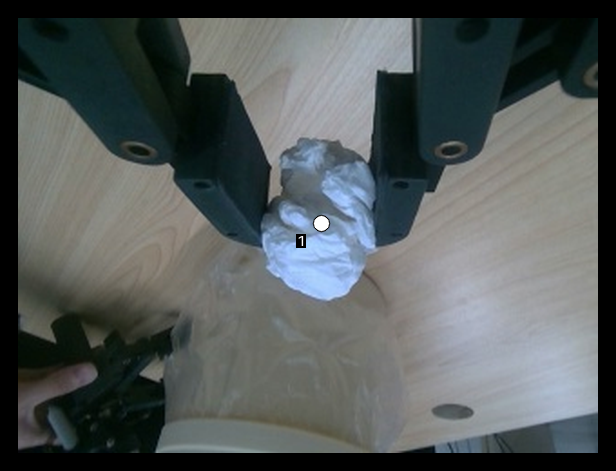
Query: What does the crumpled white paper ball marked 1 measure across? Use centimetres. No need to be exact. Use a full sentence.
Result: For the crumpled white paper ball marked 1, the width is 3 centimeters.
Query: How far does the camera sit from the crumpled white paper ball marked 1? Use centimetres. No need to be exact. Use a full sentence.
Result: The distance from the camera to the crumpled white paper ball marked 1 is 9 centimeters.
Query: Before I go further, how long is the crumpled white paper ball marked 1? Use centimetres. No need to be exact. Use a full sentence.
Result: The longest visible dimension of the crumpled white paper ball marked 1 is 4 centimeters.
